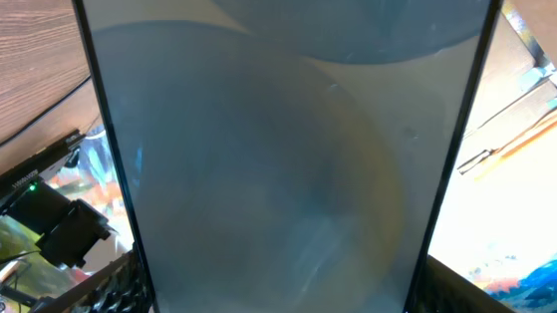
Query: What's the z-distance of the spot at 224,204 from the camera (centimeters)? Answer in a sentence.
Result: I'd estimate 7 centimetres.
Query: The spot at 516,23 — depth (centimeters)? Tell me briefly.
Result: Roughly 79 centimetres from the viewpoint.
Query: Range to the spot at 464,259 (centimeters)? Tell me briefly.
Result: Depth: 122 centimetres.
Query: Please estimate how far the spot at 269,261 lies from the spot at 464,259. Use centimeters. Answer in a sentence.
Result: The distance is about 139 centimetres.
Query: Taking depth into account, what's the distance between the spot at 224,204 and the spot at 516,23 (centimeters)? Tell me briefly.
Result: Close to 100 centimetres.
